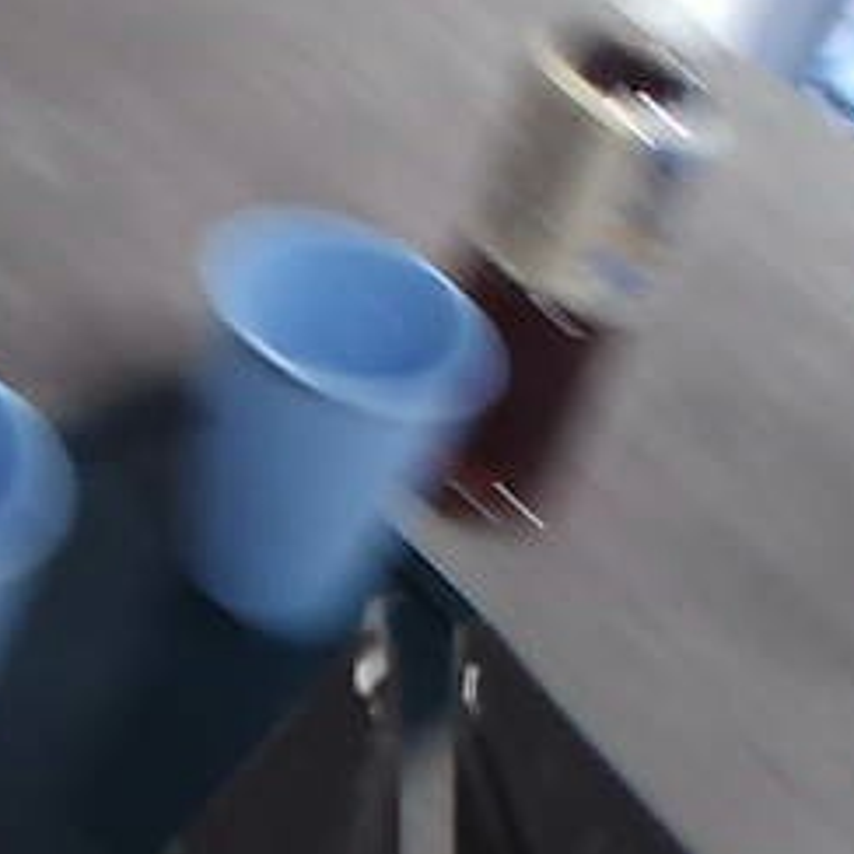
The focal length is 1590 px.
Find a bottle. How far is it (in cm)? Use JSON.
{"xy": [607, 134], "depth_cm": 49.9}
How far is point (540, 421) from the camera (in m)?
0.572
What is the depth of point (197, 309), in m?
0.655
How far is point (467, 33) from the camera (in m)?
0.979
